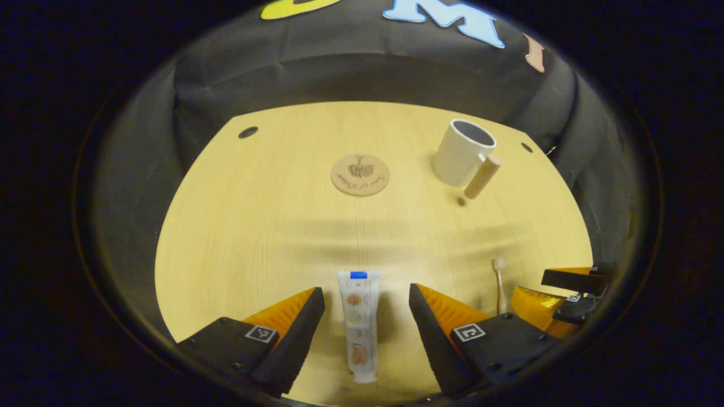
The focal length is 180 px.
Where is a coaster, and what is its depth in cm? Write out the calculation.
Position in the image: (360, 171)
Edge pixels: (331, 175), (389, 175)
Apparent span = 389 - 331 = 58 px
Actual span ≈ 8.9 cm
Depth = focal length × actual span / apparent span = 180 × 8.9 / 58 = 27.6 cm
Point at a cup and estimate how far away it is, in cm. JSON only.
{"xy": [466, 148], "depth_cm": 21.4}
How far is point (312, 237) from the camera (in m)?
0.206
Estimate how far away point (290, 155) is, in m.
0.305
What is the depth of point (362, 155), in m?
0.302
